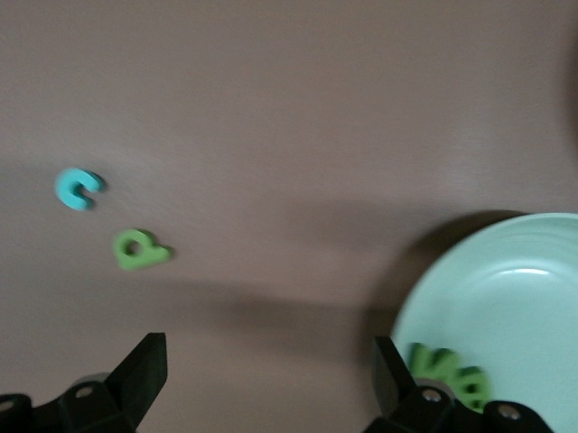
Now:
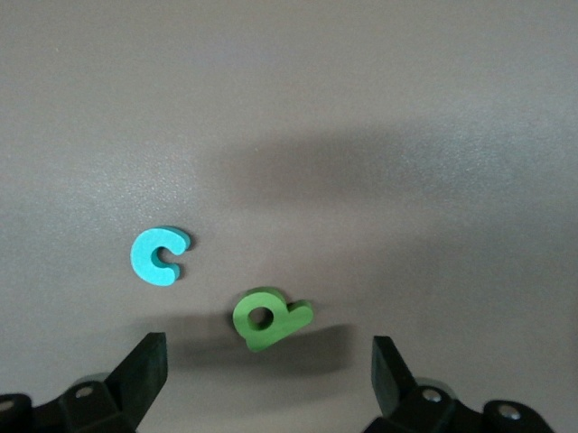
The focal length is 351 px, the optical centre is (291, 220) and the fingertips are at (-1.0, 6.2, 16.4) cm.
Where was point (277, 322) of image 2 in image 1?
[143, 254]
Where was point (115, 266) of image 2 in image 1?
[44, 186]
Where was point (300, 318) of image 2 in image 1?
[160, 256]
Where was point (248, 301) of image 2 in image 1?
[126, 235]
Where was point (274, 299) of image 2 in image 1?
[145, 237]
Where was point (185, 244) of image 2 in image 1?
[97, 186]
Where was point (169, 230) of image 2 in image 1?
[88, 173]
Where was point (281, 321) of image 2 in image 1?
[146, 254]
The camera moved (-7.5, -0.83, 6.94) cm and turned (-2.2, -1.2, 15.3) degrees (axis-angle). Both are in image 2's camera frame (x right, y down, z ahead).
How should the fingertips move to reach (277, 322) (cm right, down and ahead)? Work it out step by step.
Same point in image 1: (143, 254)
Lens distortion: small
With the camera's turn undone = (143, 254) rotated by (2.2, 1.2, -15.3) degrees = (164, 277)
Disparity in x = 164 - 277 = -113 px
Pixels from centre = 164 - 291 = -127 px
Depth = (focal length × move right - pixels from centre × move ahead) / disparity = (351 × (-7.5) - (-127) × 6.94) / (-113) = (-2632.5 - (-881.38)) / (-113) = -1751.12 / (-113) = 15.5 cm
Right of the camera = (x - centre x) × depth / focal length = (277 - 291) × 15.5 / 351 = -0.6 cm
Down from the camera = (y - centre y) × depth / focal length = (322 - 220) × 15.5 / 351 = 4.5 cm
From the fingertips = (right, down, depth) - fingertips = (-0.6, 4.5, 15.5) - (-1.0, 6.2, 16.4) = (0.4, -1.7, -0.9) cm
Between the fingers? maybe
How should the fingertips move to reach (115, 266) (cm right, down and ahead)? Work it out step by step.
Same point in image 1: (44, 186)
Lens distortion: small
With the camera's turn undone = (44, 186) rotated by (2.2, 1.2, -15.3) degrees = (53, 238)
Disparity in x = 53 - 115 = -62 px
Pixels from centre = 53 - 291 = -238 px
Depth = (focal length × move right - pixels from centre × move ahead) / disparity = (351 × (-7.5) - (-238) × 6.94) / (-62) = (-2632.5 - (-1651.72)) / (-62) = -980.78 / (-62) = 15.8 cm
Right of the camera = (x - centre x) × depth / focal length = (115 - 291) × 15.8 / 351 = -7.9 cm
Down from the camera = (y - centre y) × depth / focal length = (266 - 220) × 15.8 / 351 = 2.1 cm
From the fingertips = (right, down, depth) - fingertips = (-7.9, 2.1, 15.8) - (-1.0, 6.2, 16.4) = (-6.9, -4.1, -0.6) cm
Between the fingers? no
